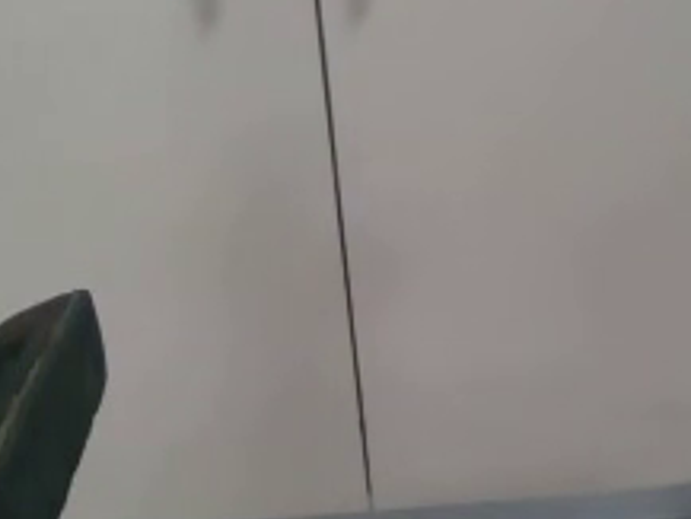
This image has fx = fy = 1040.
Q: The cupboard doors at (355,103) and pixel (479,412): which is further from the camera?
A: pixel (479,412)
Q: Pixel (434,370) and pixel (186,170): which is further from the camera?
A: pixel (434,370)
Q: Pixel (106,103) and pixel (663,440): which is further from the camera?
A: pixel (663,440)
